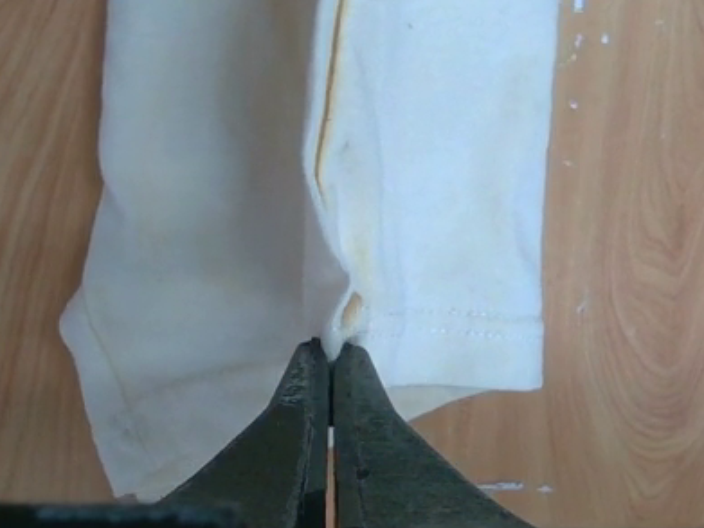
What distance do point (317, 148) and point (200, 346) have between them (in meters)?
0.059

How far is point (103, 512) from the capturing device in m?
0.035

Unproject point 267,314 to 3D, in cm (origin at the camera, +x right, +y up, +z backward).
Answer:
(-2.0, -1.2, -18.6)

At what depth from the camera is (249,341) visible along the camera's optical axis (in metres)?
0.187

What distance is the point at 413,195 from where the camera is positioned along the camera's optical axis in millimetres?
187

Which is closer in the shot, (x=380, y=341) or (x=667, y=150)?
(x=380, y=341)

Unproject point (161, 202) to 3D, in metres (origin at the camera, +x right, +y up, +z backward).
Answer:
(-0.044, 0.014, -0.177)

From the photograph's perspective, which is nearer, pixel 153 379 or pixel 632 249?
pixel 153 379

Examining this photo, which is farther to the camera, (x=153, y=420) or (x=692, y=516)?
(x=692, y=516)

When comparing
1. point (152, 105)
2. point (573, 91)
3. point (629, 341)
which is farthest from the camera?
point (629, 341)

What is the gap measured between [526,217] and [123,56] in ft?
0.342

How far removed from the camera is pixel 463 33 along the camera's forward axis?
18.5 cm

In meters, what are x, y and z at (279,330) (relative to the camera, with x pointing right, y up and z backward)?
(-0.017, -0.016, -0.187)

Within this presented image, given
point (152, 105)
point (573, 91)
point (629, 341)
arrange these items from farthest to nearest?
1. point (629, 341)
2. point (573, 91)
3. point (152, 105)

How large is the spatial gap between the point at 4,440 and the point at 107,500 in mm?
29

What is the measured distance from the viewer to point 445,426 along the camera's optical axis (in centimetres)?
20.9

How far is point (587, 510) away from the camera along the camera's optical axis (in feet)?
0.747

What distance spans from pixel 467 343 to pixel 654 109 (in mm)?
79

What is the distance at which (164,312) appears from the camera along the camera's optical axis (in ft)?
0.595

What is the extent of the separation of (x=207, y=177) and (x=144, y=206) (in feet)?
0.051

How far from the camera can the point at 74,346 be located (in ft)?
0.581

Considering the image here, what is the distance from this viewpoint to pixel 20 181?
168 mm

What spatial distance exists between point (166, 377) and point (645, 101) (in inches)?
5.55
